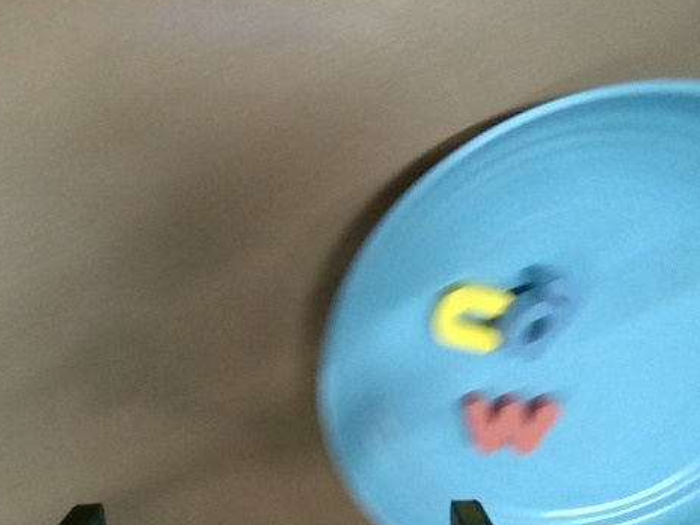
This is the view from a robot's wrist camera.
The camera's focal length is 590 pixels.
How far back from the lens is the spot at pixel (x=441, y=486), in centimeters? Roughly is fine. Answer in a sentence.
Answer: The spot at pixel (x=441, y=486) has a depth from the camera of 23 centimeters.
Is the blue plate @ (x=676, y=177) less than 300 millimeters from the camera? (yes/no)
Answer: yes
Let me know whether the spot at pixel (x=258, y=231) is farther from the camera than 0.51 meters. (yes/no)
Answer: no
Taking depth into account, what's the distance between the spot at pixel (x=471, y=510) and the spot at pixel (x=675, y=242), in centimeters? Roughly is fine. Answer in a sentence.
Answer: distance from the spot at pixel (x=471, y=510) to the spot at pixel (x=675, y=242) is roughly 13 centimeters
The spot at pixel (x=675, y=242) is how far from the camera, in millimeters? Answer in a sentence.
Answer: The distance between the lens and the spot at pixel (x=675, y=242) is 212 millimeters.
